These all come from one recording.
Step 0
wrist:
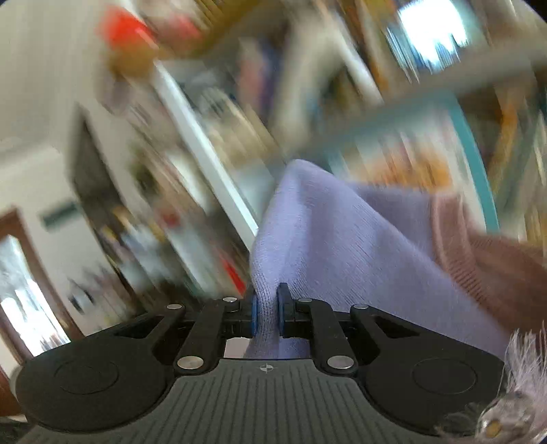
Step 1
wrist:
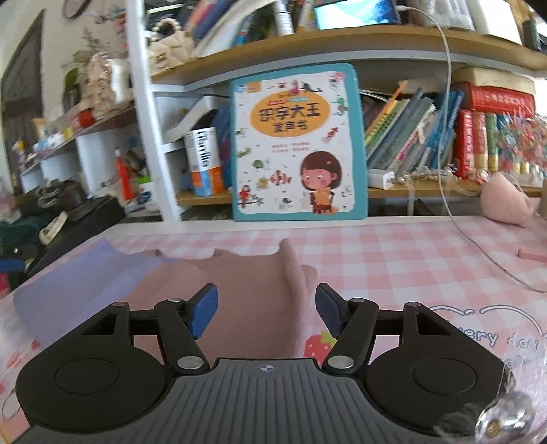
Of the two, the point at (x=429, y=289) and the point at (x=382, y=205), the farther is the point at (x=382, y=205).
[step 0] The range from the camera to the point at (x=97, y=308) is 2.03 metres.
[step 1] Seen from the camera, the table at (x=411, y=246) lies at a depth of 0.29 metres.
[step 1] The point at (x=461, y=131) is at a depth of 0.36 metres.
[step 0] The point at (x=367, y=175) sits 0.36 metres from the camera.
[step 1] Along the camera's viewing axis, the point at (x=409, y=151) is 0.42 metres out.
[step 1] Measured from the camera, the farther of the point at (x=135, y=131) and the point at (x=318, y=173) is the point at (x=135, y=131).
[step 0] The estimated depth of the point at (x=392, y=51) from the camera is 0.26 metres.
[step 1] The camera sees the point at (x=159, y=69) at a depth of 0.44 metres.
